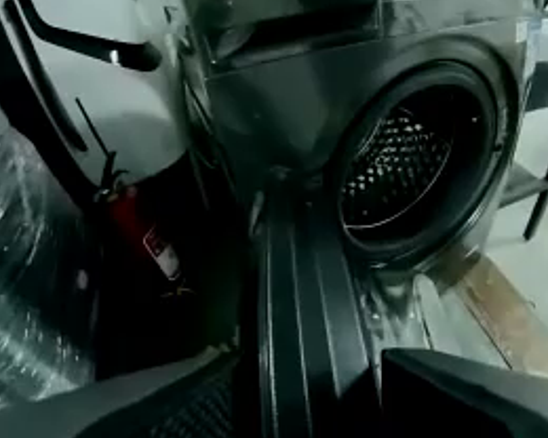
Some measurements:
The surface at [66, 359] vs the surface at [220, 95]: how much deeper into the scene is the first? Tell me briefly.
About 22.0 cm further away.
Give an estimate of the distance between the surface at [66, 359] and the surface at [473, 81]. Tell me briefly.
About 85.3 cm apart.
Please determine how far apart the surface at [140, 104] and the surface at [220, 95] are. Answer in a sentence.
The distance is about 79.6 cm.
Pick the nearer of the surface at [412, 249] and the surface at [473, 81]. Answer in a sentence.
The surface at [473, 81] is nearer.
How far from the camera would you say the surface at [60, 321] is? Tell me briefly.
54.3 cm, roughly.
The surface at [28, 247] is how far from the camera? Tell me briefly.
Looks like 50.1 cm.
